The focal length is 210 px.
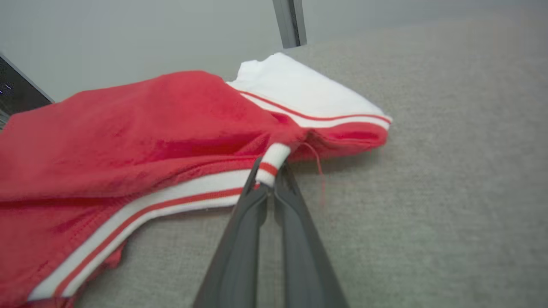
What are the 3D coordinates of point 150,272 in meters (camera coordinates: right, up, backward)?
(-0.066, -0.064, -0.109)

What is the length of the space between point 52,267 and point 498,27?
38.0 centimetres

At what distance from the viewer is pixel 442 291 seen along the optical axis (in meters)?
0.075

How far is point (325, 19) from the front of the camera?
1.649ft

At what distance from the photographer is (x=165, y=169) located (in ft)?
0.386

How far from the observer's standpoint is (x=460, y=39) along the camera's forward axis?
18.3 centimetres

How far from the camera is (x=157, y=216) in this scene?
131 millimetres

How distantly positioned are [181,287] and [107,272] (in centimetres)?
5.2

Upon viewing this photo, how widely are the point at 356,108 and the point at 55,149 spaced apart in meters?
0.192

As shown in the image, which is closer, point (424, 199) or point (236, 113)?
point (424, 199)

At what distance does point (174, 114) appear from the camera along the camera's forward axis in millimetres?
138

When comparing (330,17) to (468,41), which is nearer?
(468,41)

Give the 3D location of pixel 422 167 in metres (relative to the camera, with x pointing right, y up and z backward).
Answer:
(0.078, -0.009, -0.109)

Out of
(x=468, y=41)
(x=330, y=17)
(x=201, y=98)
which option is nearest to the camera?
(x=201, y=98)

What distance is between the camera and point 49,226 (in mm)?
109

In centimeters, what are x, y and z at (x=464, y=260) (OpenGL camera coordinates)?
(7.5, -4.3, -7.9)

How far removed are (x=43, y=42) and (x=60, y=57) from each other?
60 millimetres

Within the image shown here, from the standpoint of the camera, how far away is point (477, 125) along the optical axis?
11.7 centimetres

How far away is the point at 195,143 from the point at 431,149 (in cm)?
13.5

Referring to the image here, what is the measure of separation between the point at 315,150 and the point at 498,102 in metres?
0.122

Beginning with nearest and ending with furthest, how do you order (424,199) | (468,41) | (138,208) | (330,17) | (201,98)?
(424,199), (138,208), (201,98), (468,41), (330,17)

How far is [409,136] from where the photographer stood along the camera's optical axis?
0.124 meters

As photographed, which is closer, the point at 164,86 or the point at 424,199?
the point at 424,199
